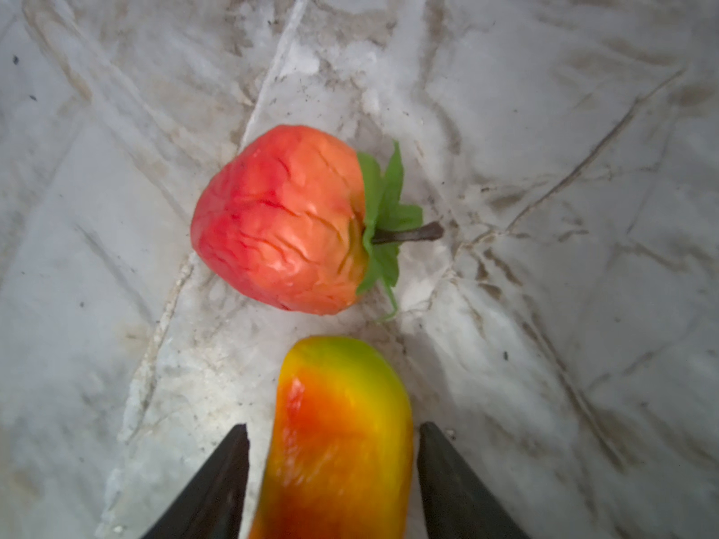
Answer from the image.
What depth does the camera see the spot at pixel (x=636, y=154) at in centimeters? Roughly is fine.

12 cm

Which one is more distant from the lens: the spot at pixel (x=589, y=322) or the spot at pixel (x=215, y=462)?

The spot at pixel (x=589, y=322)

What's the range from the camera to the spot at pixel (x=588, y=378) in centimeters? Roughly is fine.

11 cm

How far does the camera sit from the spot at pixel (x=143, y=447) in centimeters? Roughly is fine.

11 cm

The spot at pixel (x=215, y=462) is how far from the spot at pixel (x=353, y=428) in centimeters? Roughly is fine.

4 cm

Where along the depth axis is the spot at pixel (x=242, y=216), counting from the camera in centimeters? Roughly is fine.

8 cm

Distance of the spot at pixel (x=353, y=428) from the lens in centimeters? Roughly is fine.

8 cm

